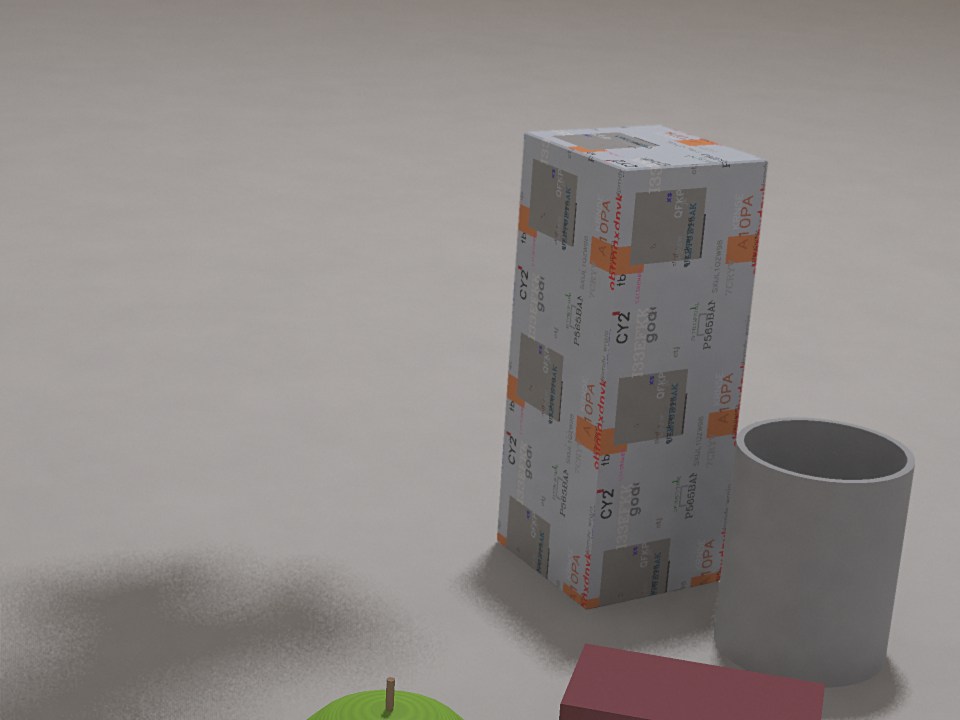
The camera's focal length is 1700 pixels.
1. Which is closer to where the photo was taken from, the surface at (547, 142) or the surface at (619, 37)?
The surface at (547, 142).
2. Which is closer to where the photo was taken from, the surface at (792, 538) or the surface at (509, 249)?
The surface at (792, 538).
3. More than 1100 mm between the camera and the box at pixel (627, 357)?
No.
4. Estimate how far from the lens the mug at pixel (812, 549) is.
650 mm.
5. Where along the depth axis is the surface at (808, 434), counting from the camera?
706 mm.
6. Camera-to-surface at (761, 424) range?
695 mm.
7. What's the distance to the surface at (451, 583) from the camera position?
736 mm.
